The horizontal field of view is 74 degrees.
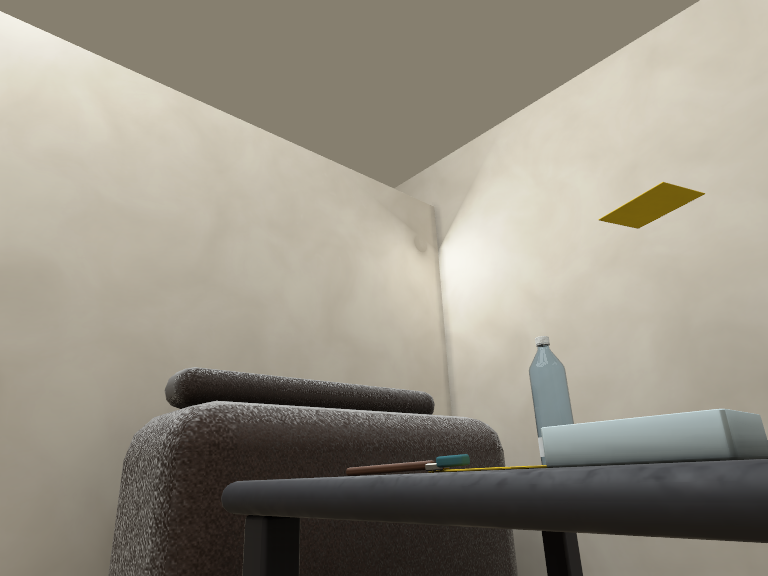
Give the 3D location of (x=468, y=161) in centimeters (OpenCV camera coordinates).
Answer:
(50.5, -75.5, 301.6)

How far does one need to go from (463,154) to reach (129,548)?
8.432 feet

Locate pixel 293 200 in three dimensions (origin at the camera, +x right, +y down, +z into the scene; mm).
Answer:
(-430, -416, 2400)

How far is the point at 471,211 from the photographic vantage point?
2.915 m

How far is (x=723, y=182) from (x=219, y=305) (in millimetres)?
2021

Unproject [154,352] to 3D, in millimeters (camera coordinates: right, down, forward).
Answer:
(-805, 226, 1772)

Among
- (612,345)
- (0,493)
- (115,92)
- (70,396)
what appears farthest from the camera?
(612,345)

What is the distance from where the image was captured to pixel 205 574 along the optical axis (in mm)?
1134

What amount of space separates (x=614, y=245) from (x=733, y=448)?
1.978 meters

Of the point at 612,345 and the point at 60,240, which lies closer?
the point at 60,240

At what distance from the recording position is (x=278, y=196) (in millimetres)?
2345

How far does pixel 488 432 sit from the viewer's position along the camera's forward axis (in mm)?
1956

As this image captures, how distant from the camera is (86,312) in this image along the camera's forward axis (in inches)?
65.49

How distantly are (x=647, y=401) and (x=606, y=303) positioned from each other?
440 millimetres

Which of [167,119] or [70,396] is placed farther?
[167,119]

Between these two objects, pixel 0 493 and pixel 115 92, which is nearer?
pixel 0 493

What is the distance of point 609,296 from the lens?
220.3 cm

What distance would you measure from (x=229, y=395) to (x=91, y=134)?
1113 mm

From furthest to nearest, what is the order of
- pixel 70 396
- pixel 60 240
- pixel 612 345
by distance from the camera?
pixel 612 345 → pixel 60 240 → pixel 70 396

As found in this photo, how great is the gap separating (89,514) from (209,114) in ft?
5.271

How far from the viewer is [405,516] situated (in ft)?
2.067

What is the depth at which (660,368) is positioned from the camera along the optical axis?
1989 millimetres

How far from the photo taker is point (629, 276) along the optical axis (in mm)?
2155
